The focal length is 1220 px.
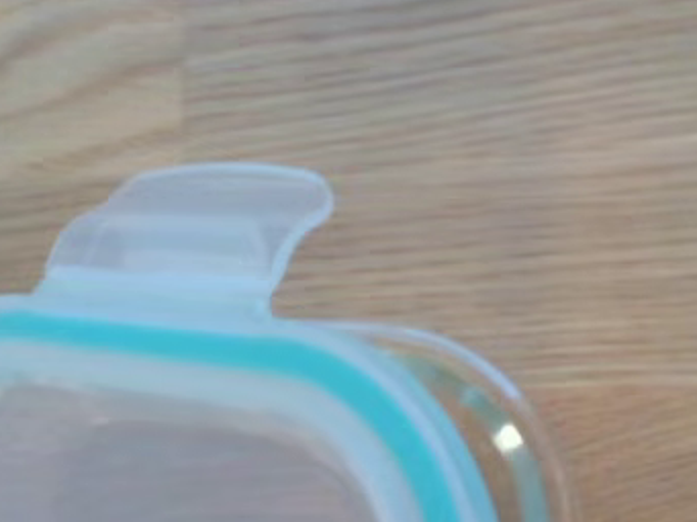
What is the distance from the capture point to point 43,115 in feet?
0.936

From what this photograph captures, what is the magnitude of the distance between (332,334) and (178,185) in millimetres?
51

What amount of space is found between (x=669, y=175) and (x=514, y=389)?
56mm

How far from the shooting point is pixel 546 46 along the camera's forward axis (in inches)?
10.68

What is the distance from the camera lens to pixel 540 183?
0.269 metres

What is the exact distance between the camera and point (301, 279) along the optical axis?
27.4 centimetres

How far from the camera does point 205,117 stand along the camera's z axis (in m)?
0.280

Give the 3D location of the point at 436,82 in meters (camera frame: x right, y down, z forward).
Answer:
(0.019, -0.039, 0.274)

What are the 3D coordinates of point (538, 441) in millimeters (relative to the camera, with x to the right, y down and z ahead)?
(40, 38, 264)

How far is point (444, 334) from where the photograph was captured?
26.9cm

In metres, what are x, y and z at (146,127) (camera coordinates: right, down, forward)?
(-0.047, -0.031, 0.282)

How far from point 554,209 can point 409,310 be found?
0.038m

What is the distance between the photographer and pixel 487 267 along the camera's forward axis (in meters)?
0.269

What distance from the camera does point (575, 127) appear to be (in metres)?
0.269

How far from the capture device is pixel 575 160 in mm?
268

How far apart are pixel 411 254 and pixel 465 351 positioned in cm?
2.4

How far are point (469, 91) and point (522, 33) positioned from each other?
0.016 m
